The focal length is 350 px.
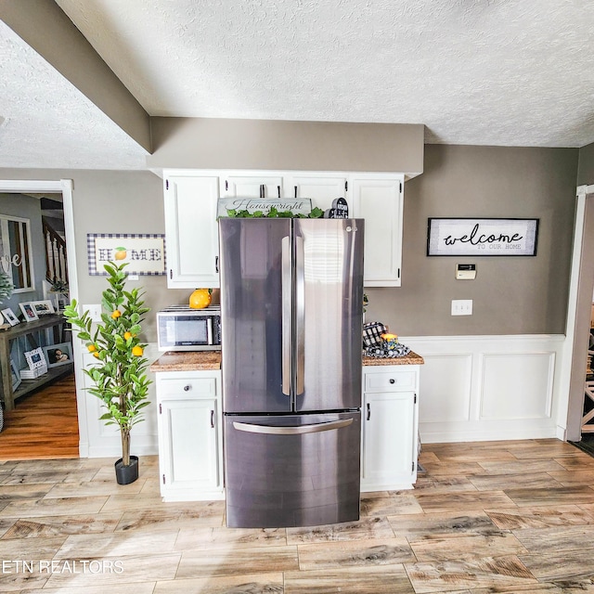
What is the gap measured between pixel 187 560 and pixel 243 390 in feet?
2.97

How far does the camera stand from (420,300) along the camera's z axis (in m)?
2.92

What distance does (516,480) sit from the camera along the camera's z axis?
2504 millimetres

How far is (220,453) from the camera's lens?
2.24 m

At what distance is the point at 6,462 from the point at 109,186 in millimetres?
2272

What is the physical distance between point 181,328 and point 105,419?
3.67 feet

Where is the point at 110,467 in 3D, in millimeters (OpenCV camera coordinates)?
(-1415, 1295, 2680)

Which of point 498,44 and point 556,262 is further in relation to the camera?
point 556,262

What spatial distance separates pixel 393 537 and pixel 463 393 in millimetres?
1449

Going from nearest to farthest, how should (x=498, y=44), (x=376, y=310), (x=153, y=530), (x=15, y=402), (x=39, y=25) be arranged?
1. (x=39, y=25)
2. (x=498, y=44)
3. (x=153, y=530)
4. (x=376, y=310)
5. (x=15, y=402)

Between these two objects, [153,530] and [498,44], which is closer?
[498,44]

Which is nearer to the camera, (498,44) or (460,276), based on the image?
(498,44)

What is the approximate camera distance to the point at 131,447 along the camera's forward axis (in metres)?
2.84

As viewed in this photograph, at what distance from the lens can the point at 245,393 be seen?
198 cm

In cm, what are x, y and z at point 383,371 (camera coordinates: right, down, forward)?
(56, 49, 229)

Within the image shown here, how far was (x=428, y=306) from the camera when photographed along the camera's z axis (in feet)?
9.61

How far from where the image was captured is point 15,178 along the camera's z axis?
8.65 feet

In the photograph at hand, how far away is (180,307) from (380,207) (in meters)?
1.59

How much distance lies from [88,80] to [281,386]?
1696mm

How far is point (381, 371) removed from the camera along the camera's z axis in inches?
90.0

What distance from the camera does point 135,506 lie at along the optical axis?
2.24m

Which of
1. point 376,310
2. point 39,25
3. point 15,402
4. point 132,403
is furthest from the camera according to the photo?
point 15,402

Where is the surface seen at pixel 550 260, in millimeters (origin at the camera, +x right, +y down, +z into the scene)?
(2136, -309, 2965)
